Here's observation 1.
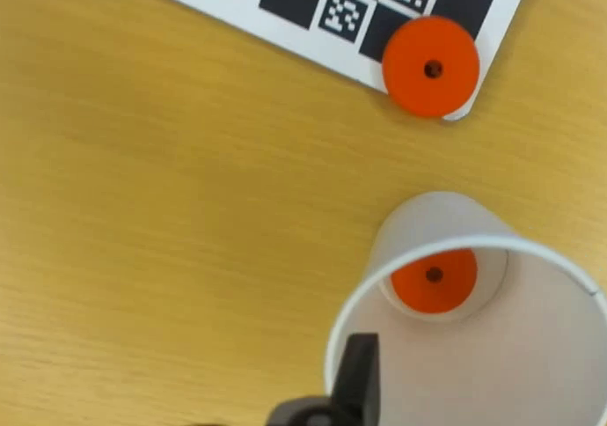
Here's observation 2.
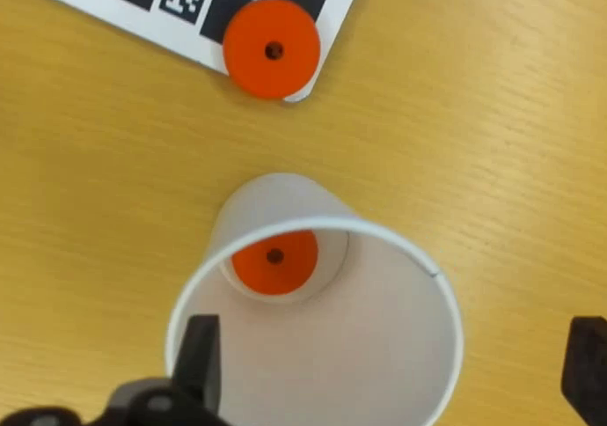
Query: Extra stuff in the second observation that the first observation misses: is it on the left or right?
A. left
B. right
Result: B.
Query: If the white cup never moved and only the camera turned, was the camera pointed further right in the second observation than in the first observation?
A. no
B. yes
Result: B.
